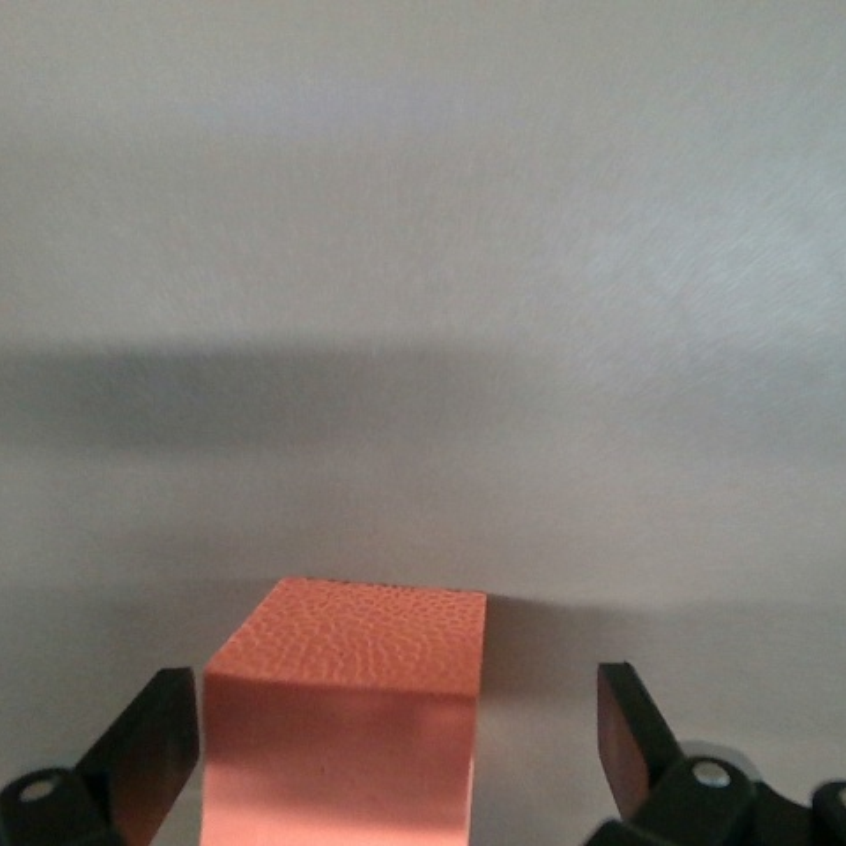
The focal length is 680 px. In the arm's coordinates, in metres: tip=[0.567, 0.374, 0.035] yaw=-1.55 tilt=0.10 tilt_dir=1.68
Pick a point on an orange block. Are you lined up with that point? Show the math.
Orange block: at (344, 688)
Going straight down, the gripper lands at: (400, 674)
Offset right in the picture ≈ -0.007 m
Offset up in the picture ≈ 0.011 m (measured in the arm's xy plane; from this camera angle, the point appears below the landing spot)
Picture right, in the arm's axes = (cos(yaw), sin(yaw)) = (cos(-1.55), sin(-1.55)) = (0.021, -1.000)
Picture up, in the arm's axes = (-sin(yaw), cos(yaw)) = (1.000, 0.021)
Move = offset right · picture right + offset up · picture up = -0.007 · (0.021, -1.000) + 0.011 · (1.000, 0.021) = (0.011, 0.007) m
Goal = tip + move = (0.567, 0.374) + (0.011, 0.007) = (0.578, 0.381) m
Length of the move = √(0.011² + 0.007²) = 0.013 m
Lined up (within 0.02 m)? 0.013 < 0.02, so yes
